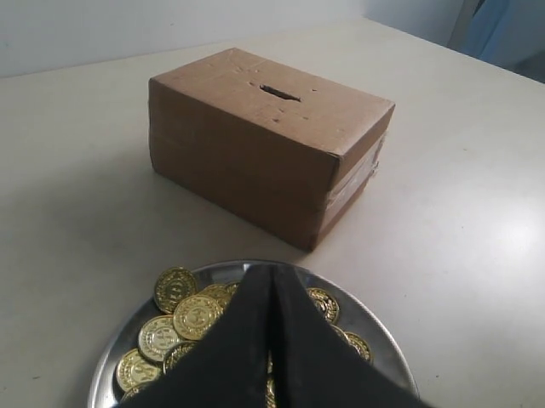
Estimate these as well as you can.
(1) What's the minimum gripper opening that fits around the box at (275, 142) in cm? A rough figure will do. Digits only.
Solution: 23
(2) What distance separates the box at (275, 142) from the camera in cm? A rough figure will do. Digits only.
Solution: 34
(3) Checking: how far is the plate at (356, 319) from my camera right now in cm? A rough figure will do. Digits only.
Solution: 32
